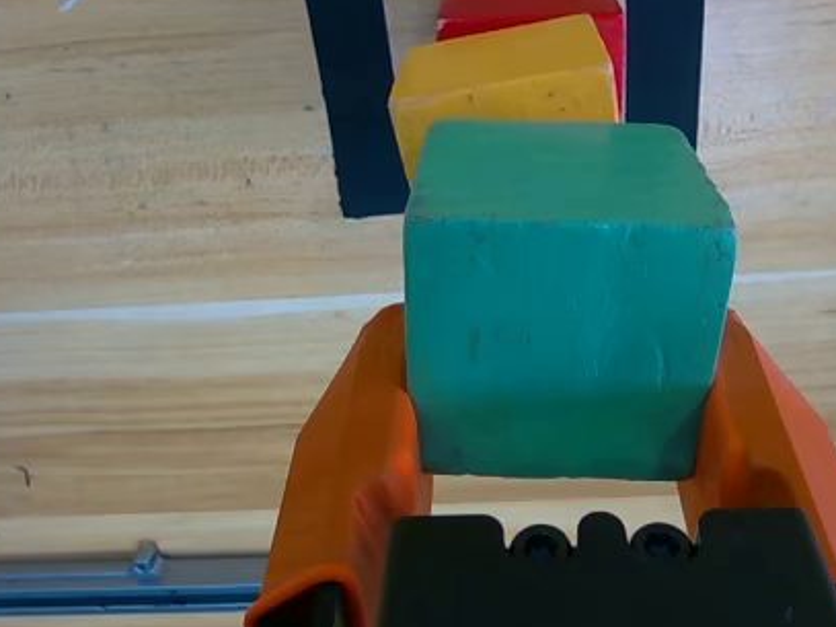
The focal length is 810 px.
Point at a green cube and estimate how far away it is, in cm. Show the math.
Pixel: (570, 301)
Edges: (406, 291), (731, 297)
Size in the image = sqrt((731 - 406)**2 + (297 - 291)**2) = 325 px
Physical size ~ 4.0 cm
Distance from the camera = focal length * physical size / size in the image = 810 * 4.0 / 325 = 10.0 cm
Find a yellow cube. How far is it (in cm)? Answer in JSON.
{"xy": [512, 93], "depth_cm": 13.8}
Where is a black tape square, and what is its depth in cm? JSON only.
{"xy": [317, 9], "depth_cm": 20.8}
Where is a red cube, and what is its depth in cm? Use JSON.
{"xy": [537, 1], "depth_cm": 18.6}
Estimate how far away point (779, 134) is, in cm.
22.2
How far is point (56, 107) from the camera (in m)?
0.224
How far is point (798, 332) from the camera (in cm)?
25.5
